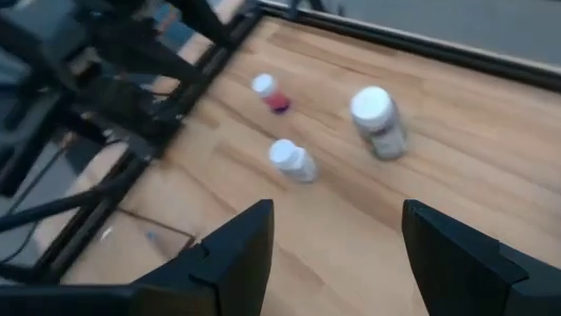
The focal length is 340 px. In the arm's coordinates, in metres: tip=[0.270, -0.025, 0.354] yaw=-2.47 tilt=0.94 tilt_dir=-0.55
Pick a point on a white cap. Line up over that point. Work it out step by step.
White cap: at (372, 104)
Going straight down, the gripper lands at: (451, 305)
Gap right in the image ≈ -0.044 m
Gap up in the image ≈ 0.226 m
Image right, in the arm's axes = (cos(yaw), sin(yaw)) = (cos(-2.47), sin(-2.47)) = (-0.783, -0.622)
Image up, in the arm's axes = (-sin(yaw), cos(yaw)) = (0.622, -0.783)
Move = gap right × image right + gap up × image up = -0.044 × (-0.783, -0.622) + 0.226 × (0.622, -0.783) = (0.175, -0.150) m
New position = tip + move = (0.270, -0.025) + (0.175, -0.150) = (0.445, -0.175) m
Length of the move = √(0.175² + (-0.150)²) = 0.230 m
Already lined up (within 0.02 m)? 0.230 ≥ 0.02, so no
